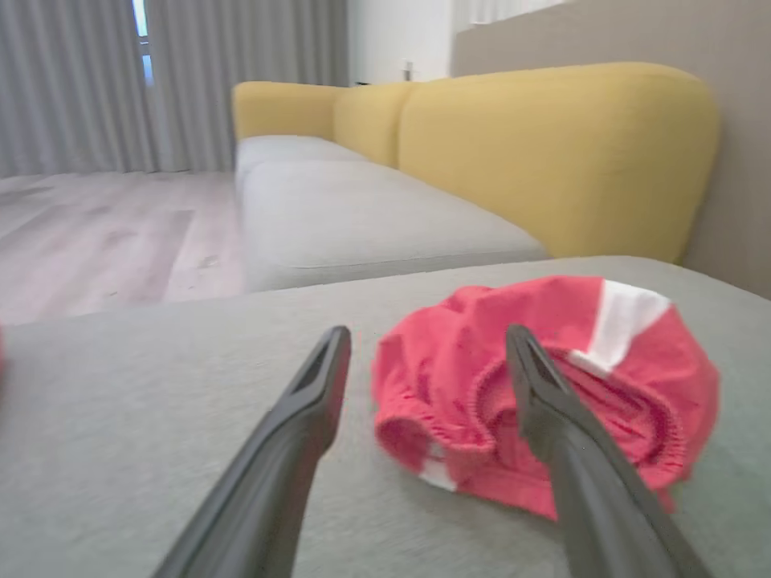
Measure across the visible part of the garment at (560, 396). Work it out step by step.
Physical span ≈ 17.4 cm
Opposite edges: (377, 412), (718, 383)
Span in the image = √((718 - 377)² + (412 - 383)²) = 342 px
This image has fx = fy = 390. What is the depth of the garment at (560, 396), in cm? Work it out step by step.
Depth = focal length × physical span / span in the image = 390 × 17.4 / 342 = 19.8 cm
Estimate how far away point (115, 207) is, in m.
2.046
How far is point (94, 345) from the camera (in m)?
0.301
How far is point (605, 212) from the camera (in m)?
0.755
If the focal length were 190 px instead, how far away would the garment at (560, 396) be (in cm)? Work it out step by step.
Depth = focal length × physical span / span in the image = 190 × 17.4 / 342 = 9.7 cm
